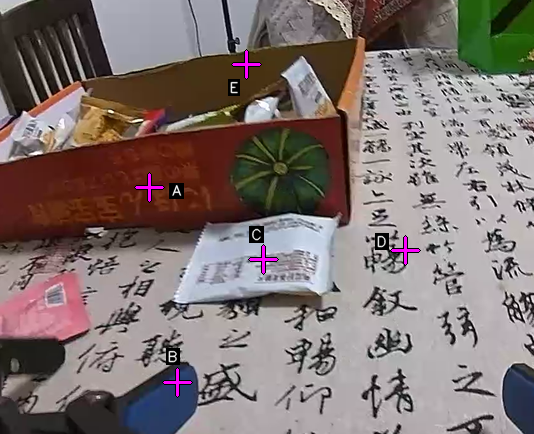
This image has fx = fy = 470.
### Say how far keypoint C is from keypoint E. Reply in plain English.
They're about 28.0 cm apart.

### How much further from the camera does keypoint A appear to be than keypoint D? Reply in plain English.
My estimate is 4.2 cm.

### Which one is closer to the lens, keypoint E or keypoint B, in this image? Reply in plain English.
Looks like keypoint B.

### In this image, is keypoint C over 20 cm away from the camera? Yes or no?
Yes

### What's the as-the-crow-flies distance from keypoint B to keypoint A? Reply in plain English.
~19.2 cm

